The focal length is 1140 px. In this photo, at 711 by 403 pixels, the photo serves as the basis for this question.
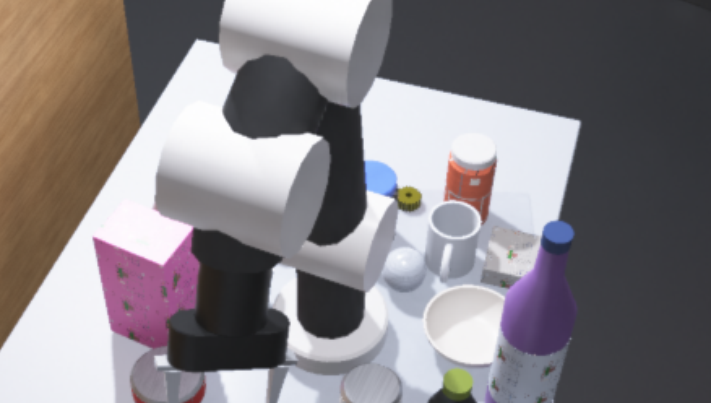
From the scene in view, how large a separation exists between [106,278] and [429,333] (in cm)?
38.8

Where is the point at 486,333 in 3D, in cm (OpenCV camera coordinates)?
(16.0, 16.2, 140.0)

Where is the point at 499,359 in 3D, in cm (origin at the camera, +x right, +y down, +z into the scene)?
(15.6, 17.2, 124.5)

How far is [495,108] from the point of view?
1.702 meters

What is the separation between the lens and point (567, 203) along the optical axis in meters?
2.510

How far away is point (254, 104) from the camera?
0.950m

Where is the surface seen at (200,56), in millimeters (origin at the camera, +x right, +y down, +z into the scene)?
(-240, -225, 1765)

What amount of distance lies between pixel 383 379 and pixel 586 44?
188.1cm

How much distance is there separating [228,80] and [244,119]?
790 millimetres

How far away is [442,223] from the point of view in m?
1.478

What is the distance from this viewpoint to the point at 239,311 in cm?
100.5

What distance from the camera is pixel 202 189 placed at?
943 millimetres

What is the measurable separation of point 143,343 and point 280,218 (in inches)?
20.07

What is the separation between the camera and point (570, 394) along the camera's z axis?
2.162m

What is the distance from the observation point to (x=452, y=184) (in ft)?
4.840

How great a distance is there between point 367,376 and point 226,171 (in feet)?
1.189

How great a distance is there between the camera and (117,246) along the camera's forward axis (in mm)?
1256
